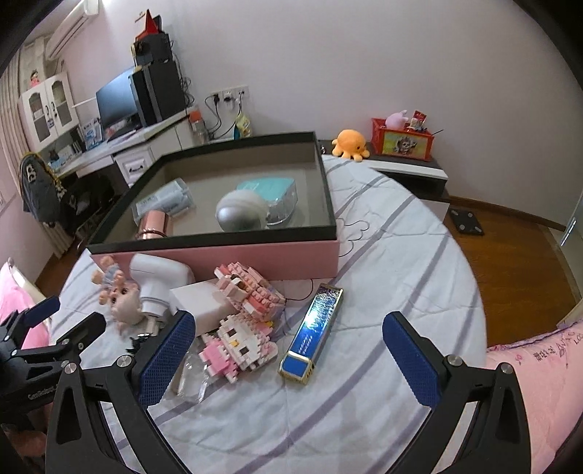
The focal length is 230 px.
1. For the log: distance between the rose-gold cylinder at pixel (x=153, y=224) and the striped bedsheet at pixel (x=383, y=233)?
Approx. 0.251 m
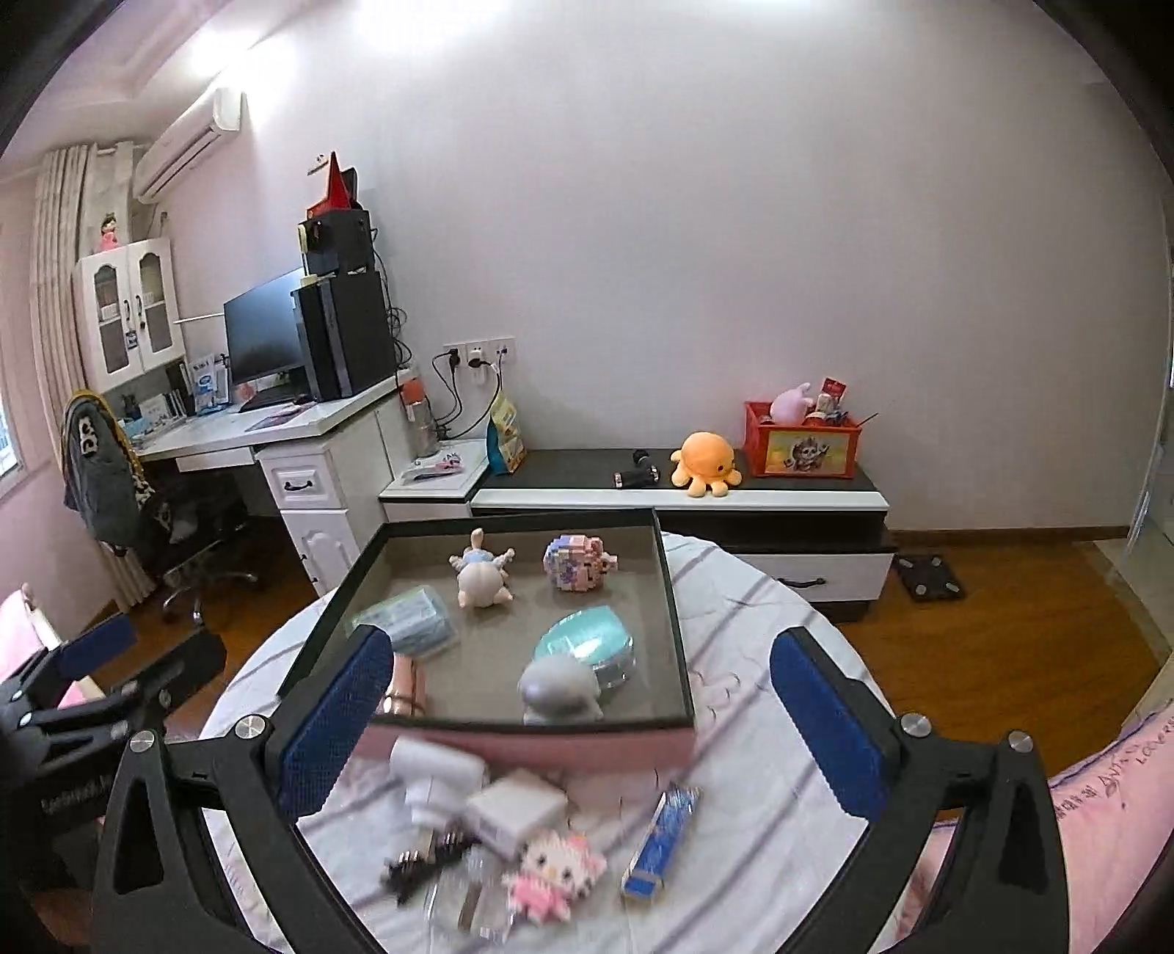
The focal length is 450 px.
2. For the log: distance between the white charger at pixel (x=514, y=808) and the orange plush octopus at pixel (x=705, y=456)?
Approx. 1.058 m
